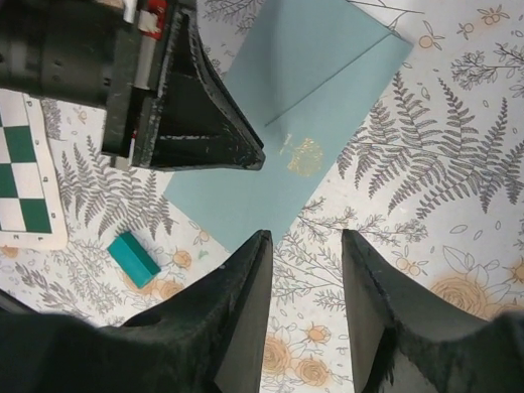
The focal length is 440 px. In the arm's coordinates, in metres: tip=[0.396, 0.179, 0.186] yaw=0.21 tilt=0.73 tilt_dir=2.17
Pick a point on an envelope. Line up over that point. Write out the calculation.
Envelope: at (317, 61)
Going straight down, the gripper lands at: (390, 161)
Error right in the image ~ -0.054 m
Error up in the image ~ 0.071 m
Image right, in the arm's axes = (cos(yaw), sin(yaw)) = (cos(0.21), sin(0.21)) = (0.978, 0.208)
Image up, in the arm's axes = (-sin(yaw), cos(yaw)) = (-0.208, 0.978)
Move = error right * image right + error up * image up = -0.054 * (0.978, 0.208) + 0.071 * (-0.208, 0.978) = (-0.068, 0.058) m
Target = tip + move = (0.396, 0.179) + (-0.068, 0.058) = (0.328, 0.237) m
Length of the move = sqrt((-0.068)**2 + 0.058**2) = 0.089 m
Lined up before the move (within 0.02 m)? 0.089 >= 0.02, so no
